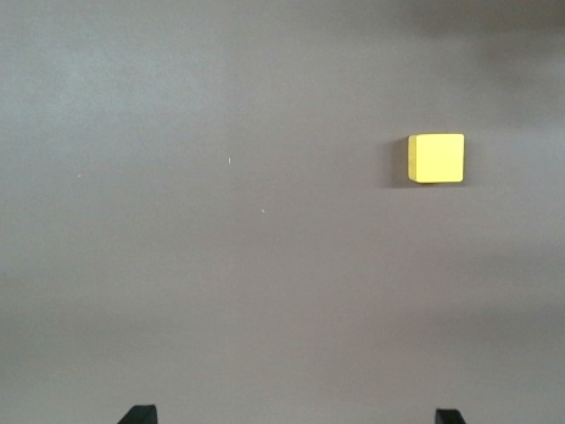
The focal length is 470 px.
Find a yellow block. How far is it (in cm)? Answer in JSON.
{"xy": [435, 155], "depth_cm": 48.7}
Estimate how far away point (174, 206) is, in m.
0.55
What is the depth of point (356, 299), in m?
0.57
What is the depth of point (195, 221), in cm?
54.9
